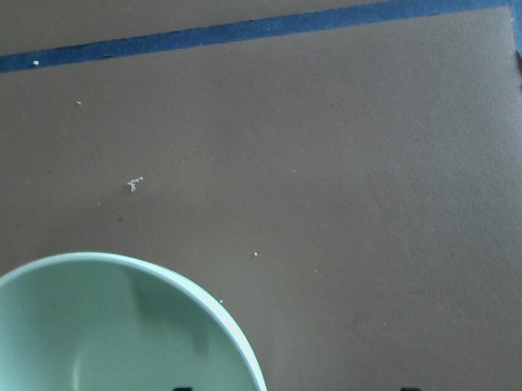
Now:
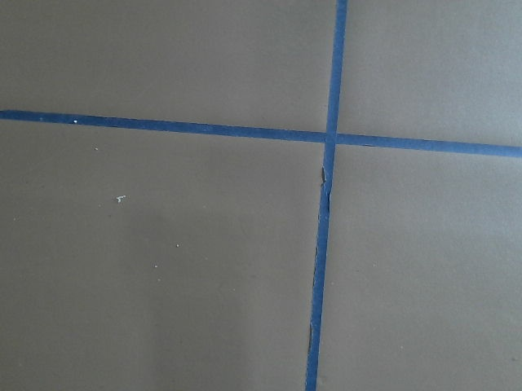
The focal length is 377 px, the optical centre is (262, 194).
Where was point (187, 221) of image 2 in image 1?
[265, 204]
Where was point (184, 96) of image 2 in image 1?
out of view
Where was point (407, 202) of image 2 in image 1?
out of view
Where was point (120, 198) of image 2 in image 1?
[133, 183]
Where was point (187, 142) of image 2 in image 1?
[239, 57]
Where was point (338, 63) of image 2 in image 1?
out of view
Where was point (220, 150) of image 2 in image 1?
[305, 59]
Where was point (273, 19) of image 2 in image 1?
out of view
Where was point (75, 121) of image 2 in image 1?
[36, 63]
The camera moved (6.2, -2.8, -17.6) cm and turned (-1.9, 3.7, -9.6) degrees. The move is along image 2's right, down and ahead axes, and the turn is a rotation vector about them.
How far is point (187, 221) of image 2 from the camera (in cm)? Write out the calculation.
In image 1: (265, 204)
Lens distortion: small
With the camera's turn undone = (265, 204) rotated by (1.9, -3.7, 9.6) degrees = (240, 190)
Shift in x = 240 − 187 = 53 px
Pixels from centre = 240 − 262 = -22 px
Depth = (focal length × move right − pixels from centre × move ahead) ÷ shift = (377 × 6.2 − (-22) × (-17.6)) ÷ 53 = (2337.4 − 387.2) ÷ 53 = 1950.2 ÷ 53 = 36.8 cm
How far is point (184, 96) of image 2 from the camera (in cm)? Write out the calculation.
In image 1: out of view, so can't triangulate
Estimated depth ≈ 37.0 cm
